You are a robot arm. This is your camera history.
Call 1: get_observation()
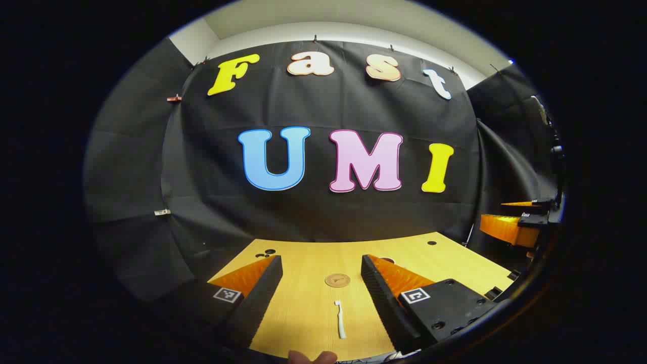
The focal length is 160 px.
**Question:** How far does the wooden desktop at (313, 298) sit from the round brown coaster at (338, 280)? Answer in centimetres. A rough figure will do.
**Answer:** I get 13 cm.

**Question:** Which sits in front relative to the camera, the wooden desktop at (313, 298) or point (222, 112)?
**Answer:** That would be the wooden desktop at (313, 298).

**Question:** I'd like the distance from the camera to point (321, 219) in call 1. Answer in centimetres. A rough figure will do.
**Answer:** Looks like 78 cm.

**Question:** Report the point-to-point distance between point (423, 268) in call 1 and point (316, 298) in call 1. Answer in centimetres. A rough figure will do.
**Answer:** The distance is about 43 cm.

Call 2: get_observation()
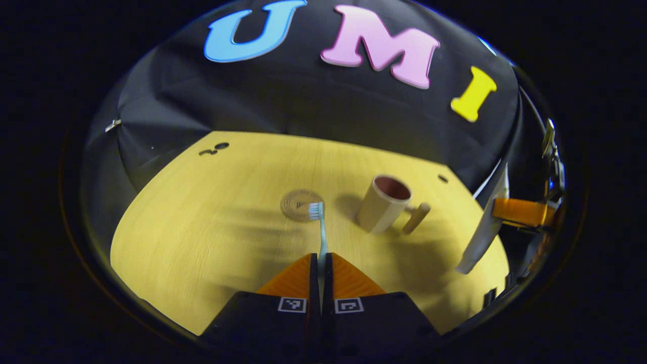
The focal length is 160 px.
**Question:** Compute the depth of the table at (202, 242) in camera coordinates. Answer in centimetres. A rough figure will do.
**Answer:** Estimated at 21 cm.

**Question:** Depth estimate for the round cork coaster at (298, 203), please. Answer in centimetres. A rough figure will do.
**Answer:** Roughly 33 cm from the viewpoint.

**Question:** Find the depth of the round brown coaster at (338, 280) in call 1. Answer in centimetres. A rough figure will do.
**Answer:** 49 cm from the camera.

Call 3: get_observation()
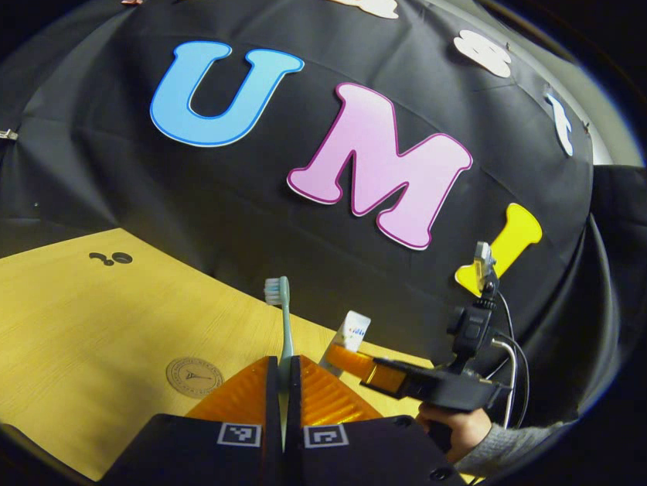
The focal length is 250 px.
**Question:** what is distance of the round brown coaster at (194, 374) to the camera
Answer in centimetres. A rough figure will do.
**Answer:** About 30 cm.

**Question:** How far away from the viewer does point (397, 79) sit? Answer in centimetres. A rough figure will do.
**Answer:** 42 cm, roughly.

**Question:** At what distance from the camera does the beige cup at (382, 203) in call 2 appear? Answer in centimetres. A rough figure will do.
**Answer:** It's 24 cm away.

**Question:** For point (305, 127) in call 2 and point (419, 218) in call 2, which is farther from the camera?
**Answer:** That's point (305, 127) in call 2.

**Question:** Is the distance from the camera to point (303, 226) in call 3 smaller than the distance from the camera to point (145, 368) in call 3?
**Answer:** no

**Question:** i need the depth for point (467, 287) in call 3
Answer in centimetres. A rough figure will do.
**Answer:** 58 cm from the camera.

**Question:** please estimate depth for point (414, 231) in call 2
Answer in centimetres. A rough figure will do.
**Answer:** About 30 cm from the camera.

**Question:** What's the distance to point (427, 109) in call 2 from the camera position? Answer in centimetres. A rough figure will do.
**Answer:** 42 cm from the camera.

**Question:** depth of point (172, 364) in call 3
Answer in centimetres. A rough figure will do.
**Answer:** Its depth is about 29 cm.

